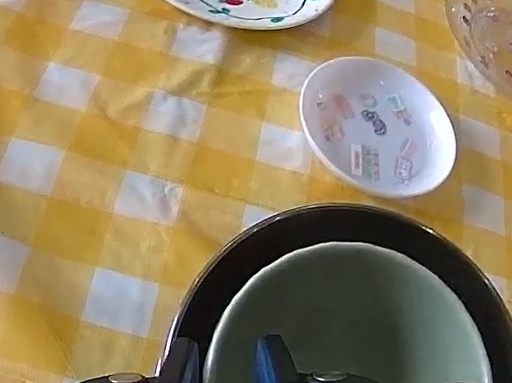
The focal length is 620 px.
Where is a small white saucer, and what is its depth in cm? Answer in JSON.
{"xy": [370, 118], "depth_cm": 35.5}
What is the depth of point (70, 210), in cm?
29.0
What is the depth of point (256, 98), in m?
0.349
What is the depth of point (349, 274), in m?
0.193
